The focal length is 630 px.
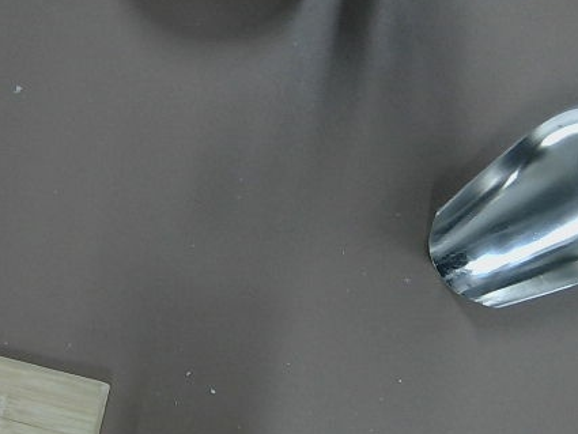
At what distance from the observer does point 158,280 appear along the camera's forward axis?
0.407m

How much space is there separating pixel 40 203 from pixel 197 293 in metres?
0.125

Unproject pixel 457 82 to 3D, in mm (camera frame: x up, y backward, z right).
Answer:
(89, -430, 111)

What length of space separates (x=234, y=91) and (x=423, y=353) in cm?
21.1

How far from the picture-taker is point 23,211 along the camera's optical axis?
0.415 meters

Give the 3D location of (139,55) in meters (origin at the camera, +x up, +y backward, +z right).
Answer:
(0.113, -0.434, -0.104)

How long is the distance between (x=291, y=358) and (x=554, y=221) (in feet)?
0.587

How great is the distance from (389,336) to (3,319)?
0.252 metres

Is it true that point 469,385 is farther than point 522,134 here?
No

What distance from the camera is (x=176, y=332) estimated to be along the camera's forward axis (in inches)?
15.80

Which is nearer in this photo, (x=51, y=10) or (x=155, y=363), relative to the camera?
(x=155, y=363)

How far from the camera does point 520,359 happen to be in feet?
1.310

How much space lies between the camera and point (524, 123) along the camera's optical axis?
0.425m

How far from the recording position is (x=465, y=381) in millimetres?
397

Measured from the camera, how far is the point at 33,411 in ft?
1.238

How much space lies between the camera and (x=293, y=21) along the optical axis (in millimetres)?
438

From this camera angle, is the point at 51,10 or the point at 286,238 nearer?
the point at 286,238

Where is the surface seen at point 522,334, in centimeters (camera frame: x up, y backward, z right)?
(-7.3, -40.2, 14.5)

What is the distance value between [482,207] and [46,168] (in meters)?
0.285

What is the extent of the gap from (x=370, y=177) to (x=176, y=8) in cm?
18.0

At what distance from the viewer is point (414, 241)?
0.412 metres
